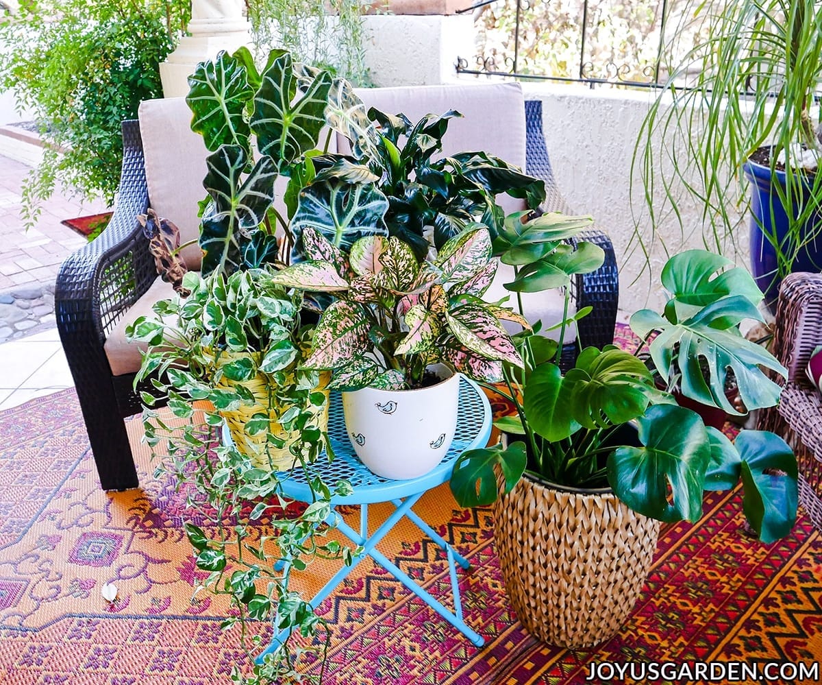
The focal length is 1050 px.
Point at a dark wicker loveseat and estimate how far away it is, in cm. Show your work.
Position in the image: (133, 275)
Edges: (59, 329), (601, 234)
Span in the image = sqrt((601 - 59)^2 + (329 - 234)^2) = 550 px
Real span ≈ 125.7 cm
Depth = focal length * real span / span in the image = 1050 * 125.7 / 550 = 240.0 cm
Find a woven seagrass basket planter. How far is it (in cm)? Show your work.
Position in the image: (571, 560)
Edges: (520, 479), (616, 632)
Span in the image = sqrt((616 - 520)^2 + (632 - 479)^2) = 181 px
Real span ≈ 32.5 cm
Depth = focal length * real span / span in the image = 1050 * 32.5 / 181 = 188.5 cm
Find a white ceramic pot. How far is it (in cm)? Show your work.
Position in the image: (402, 427)
Edges: (349, 438), (456, 415)
Span in the image = sqrt((456 - 349)^2 + (438 - 415)^2) = 109 px
Real span ≈ 18.0 cm
Depth = focal length * real span / span in the image = 1050 * 18.0 / 109 = 173.4 cm
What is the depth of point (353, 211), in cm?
165.0
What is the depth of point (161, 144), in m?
2.640
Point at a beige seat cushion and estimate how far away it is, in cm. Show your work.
Position in the image: (116, 337)
Edges: (111, 374), (161, 279)
Span in the image = sqrt((161 - 111)^2 + (374 - 279)^2) = 107 px
Real span ≈ 23.7 cm
Depth = focal length * real span / span in the image = 1050 * 23.7 / 107 = 232.6 cm
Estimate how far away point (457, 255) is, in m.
1.641
